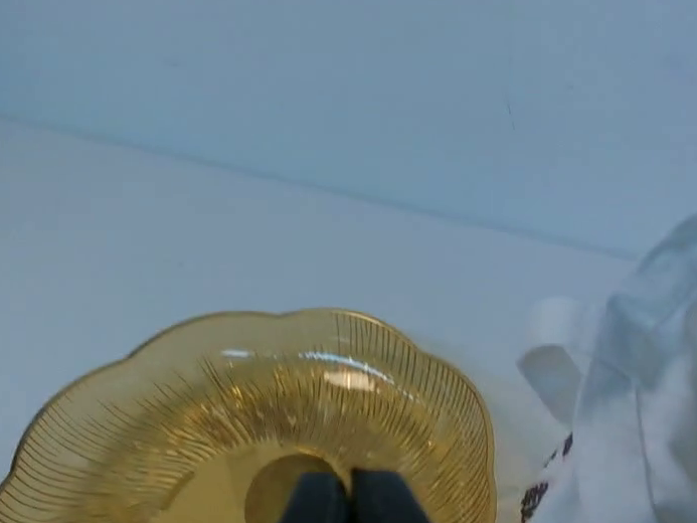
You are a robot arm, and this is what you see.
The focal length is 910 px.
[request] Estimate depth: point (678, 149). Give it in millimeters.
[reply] about 554 mm
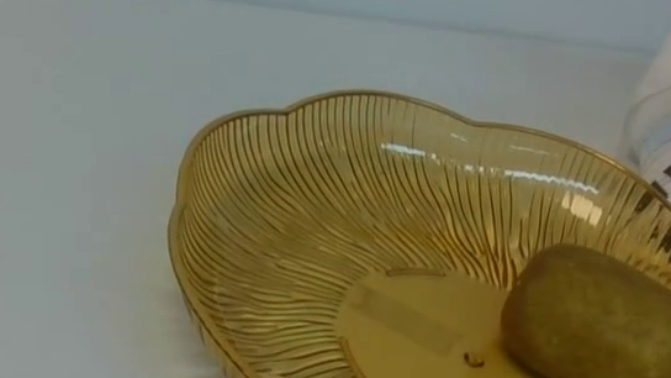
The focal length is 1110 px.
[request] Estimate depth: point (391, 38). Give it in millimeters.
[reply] about 662 mm
